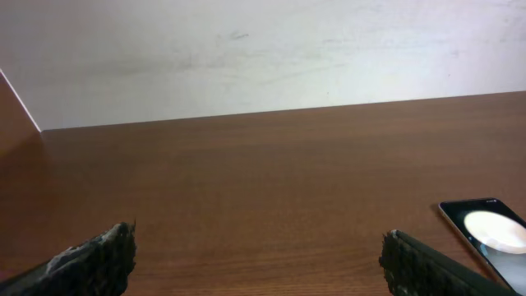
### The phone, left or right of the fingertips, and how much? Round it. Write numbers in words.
Right twenty-five centimetres

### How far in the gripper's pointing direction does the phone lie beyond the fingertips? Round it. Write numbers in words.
Fifteen centimetres

